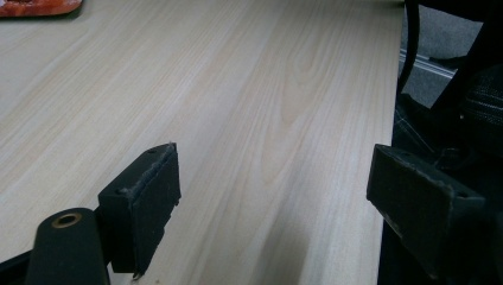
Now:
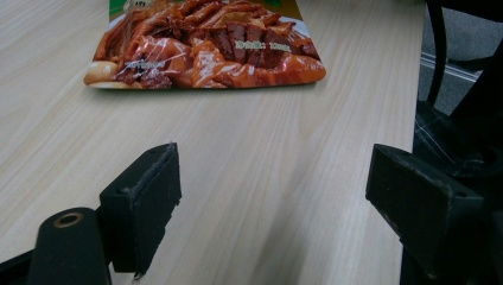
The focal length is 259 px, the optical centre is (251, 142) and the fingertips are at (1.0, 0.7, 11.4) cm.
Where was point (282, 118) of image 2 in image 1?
[265, 105]
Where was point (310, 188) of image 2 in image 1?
[293, 174]
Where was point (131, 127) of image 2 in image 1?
[110, 115]
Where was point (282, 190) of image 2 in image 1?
[265, 177]
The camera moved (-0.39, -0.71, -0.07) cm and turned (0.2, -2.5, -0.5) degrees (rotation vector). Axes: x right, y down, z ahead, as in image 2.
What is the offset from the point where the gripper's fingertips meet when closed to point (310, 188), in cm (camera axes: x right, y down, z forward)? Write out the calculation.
In image 1: (293, 174)
Lens distortion: small
With the camera's turn undone = (293, 174) rotated by (-0.2, 2.5, 0.5) degrees = (304, 176)
Disparity in y = 176 - 188 = -12 px
Pixels from centre = 176 - 142 = 34 px
Depth = (focal length * move down - pixels from centre * move ahead) / disparity = (259 * (-0.71) - 34 * (-0.07)) / (-12) = (-183.89 - (-2.38)) / (-12) = -181.51 / (-12) = 15.1 cm
Right of the camera = (x - centre x) * depth / focal length = (310 - 251) * 15.1 / 259 = 3.4 cm
Down from the camera = (y - centre y) * depth / focal length = (188 - 142) * 15.1 / 259 = 2.7 cm
From the fingertips = (right, down, depth) - fingertips = (3.4, 2.7, 15.1) - (1.0, 0.7, 11.4) = (2.4, 2.0, 3.7) cm
Between the fingers? no
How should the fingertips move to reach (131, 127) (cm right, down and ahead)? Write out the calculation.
In image 1: (110, 115)
Lens distortion: small
With the camera's turn undone = (110, 115) rotated by (-0.2, 2.5, 0.5) degrees = (125, 115)
Disparity in y = 115 - 127 = -12 px
Pixels from centre = 115 - 142 = -27 px
Depth = (focal length * move down - pixels from centre * move ahead) / disparity = (259 * (-0.71) - (-27) * (-0.07)) / (-12) = (-183.89 - 1.89) / (-12) = -185.78 / (-12) = 15.5 cm
Right of the camera = (x - centre x) * depth / focal length = (131 - 251) * 15.5 / 259 = -7.2 cm
Down from the camera = (y - centre y) * depth / focal length = (127 - 142) * 15.5 / 259 = -0.9 cm
From the fingertips = (right, down, depth) - fingertips = (-7.2, -0.9, 15.5) - (1.0, 0.7, 11.4) = (-8.2, -1.6, 4.1) cm
Between the fingers? no
